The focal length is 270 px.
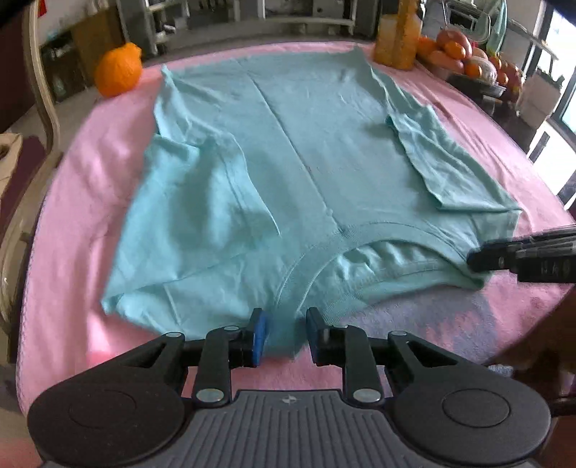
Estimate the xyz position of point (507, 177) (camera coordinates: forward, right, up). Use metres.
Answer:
(0.258, 0.287, 0.101)

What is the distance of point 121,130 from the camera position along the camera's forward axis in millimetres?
291

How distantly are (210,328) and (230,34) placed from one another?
7.930 ft

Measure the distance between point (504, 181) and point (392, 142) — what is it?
6.44 inches

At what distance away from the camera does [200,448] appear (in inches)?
1.63

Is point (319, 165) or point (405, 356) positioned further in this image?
point (319, 165)

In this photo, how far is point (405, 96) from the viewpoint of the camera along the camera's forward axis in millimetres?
324

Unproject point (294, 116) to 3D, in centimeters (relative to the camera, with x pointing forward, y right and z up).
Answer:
(28.7, 0.5, 16.1)

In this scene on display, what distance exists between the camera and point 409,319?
0.17 metres

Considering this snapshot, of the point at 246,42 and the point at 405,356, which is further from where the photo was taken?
the point at 246,42

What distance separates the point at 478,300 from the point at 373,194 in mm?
128

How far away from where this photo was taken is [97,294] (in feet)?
0.56

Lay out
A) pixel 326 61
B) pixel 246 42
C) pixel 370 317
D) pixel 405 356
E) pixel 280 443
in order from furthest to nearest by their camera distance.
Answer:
1. pixel 246 42
2. pixel 326 61
3. pixel 370 317
4. pixel 405 356
5. pixel 280 443

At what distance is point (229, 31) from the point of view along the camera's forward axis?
5.246 feet

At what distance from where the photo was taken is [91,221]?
0.21 metres

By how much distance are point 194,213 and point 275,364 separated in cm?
13.2

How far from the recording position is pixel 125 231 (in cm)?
18.5

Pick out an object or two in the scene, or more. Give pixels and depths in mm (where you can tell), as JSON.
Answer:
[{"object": "chair", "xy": [39, 94]}, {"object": "orange fruit", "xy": [118, 70], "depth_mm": 316}, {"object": "orange juice bottle", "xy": [397, 34], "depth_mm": 353}, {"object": "pink towel", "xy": [83, 201], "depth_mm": 221}, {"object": "light blue T-shirt", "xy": [306, 151], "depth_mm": 251}]
